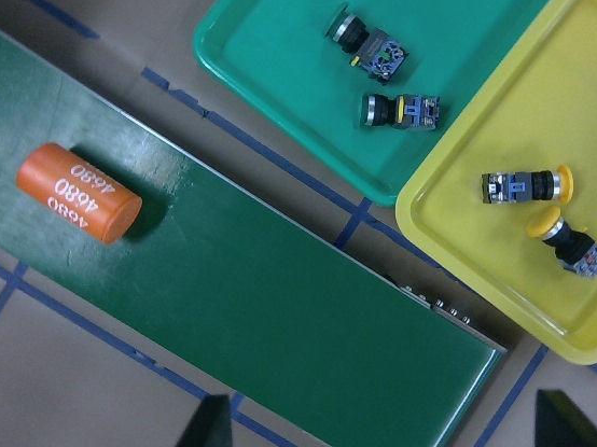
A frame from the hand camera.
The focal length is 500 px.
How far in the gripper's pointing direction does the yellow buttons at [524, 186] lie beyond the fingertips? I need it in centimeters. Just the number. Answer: 31.5
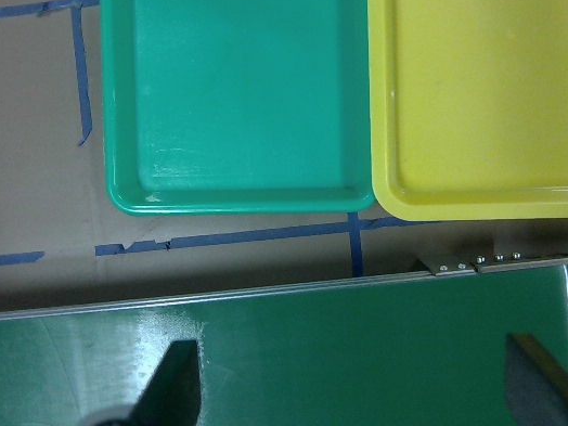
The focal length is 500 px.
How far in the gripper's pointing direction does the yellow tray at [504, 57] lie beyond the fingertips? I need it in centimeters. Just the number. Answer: 31.8
